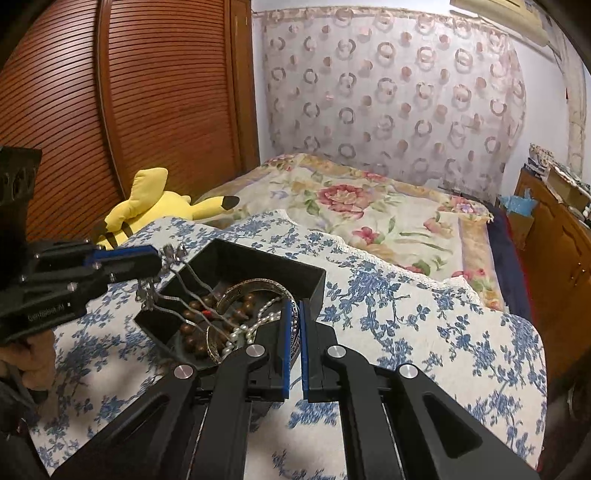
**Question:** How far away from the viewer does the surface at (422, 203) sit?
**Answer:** It's 39.0 inches away.

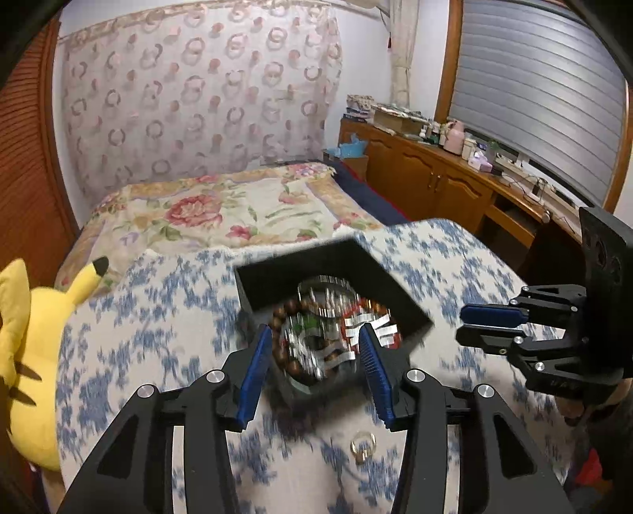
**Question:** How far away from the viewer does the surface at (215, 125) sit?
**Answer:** It's 60.2 inches away.

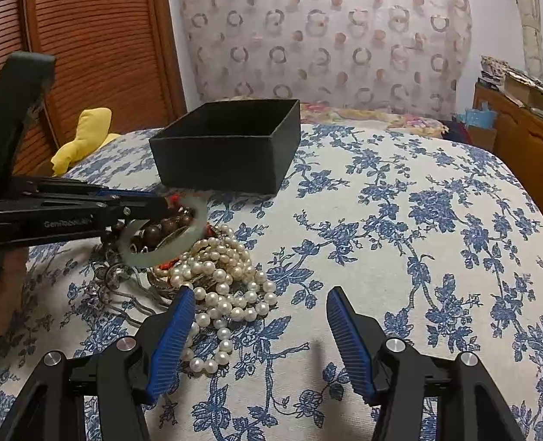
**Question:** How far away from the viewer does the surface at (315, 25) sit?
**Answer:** It's 62.6 inches away.

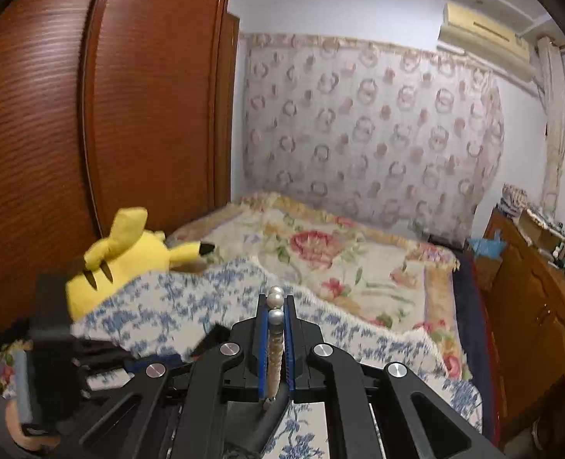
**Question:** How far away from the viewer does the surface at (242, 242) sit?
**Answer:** It's 41.3 inches away.

